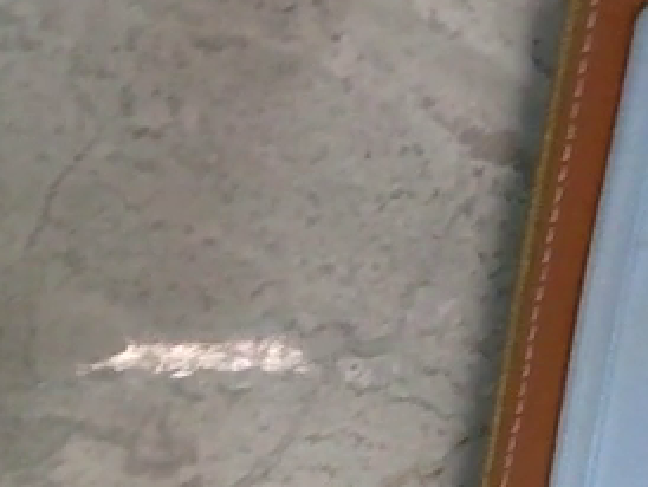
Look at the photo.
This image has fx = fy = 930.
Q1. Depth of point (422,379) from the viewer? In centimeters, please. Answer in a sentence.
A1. The estimated depth of point (422,379) from the camera is 14.0cm.

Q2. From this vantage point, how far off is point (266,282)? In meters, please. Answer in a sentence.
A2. The range from the camera to point (266,282) is 0.120m.

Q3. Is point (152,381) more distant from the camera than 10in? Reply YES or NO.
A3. NO.

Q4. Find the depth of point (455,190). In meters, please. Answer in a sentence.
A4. The camera sees point (455,190) at a depth of 0.132m.

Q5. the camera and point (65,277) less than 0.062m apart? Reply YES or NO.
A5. NO.

